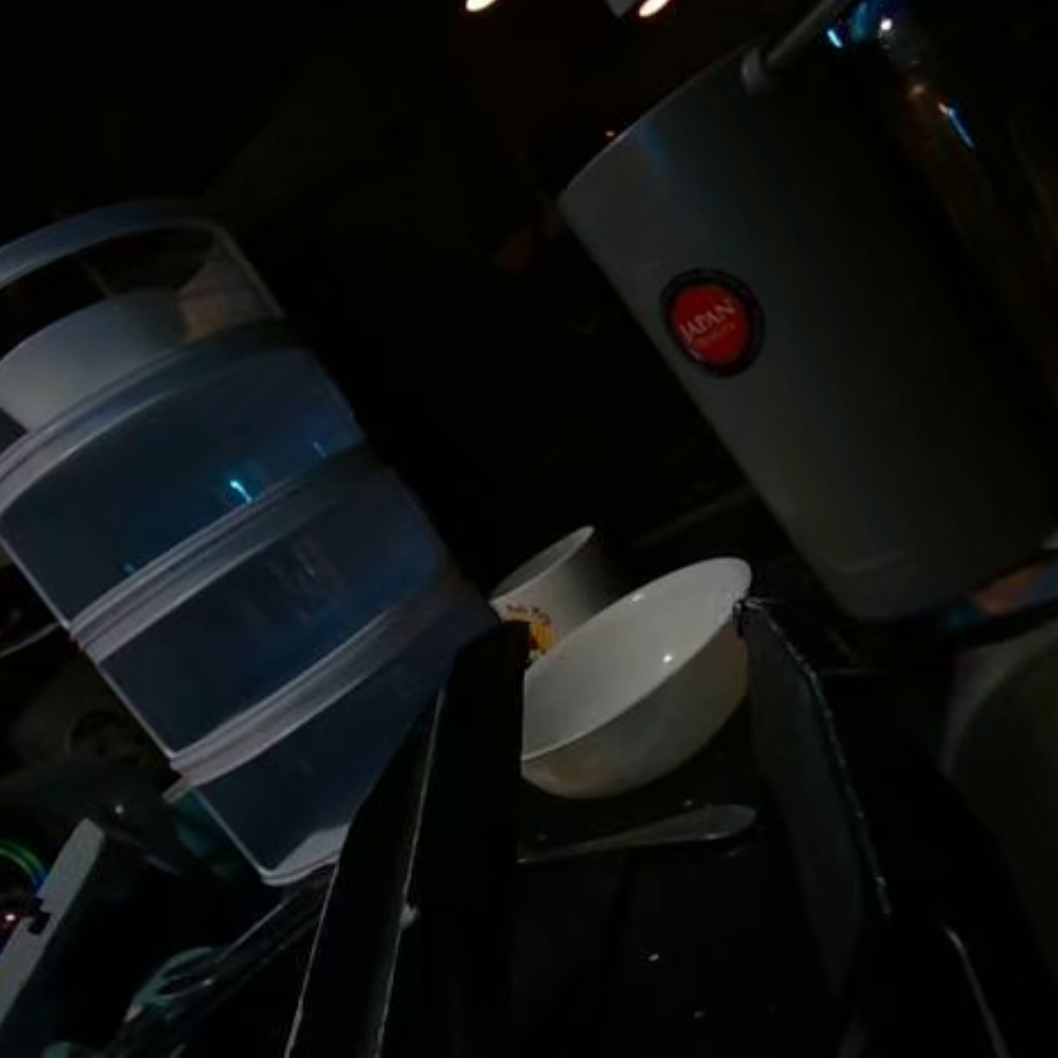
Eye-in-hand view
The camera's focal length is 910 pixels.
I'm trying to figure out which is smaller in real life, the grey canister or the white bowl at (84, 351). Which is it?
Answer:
white bowl
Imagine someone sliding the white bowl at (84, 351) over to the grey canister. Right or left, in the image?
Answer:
right
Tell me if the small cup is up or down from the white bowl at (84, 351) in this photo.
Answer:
down
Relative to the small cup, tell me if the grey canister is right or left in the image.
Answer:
right
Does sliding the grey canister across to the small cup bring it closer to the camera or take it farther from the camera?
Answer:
farther
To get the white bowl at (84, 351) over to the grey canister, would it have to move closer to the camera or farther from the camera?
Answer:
closer
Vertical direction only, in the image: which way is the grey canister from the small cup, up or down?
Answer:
up
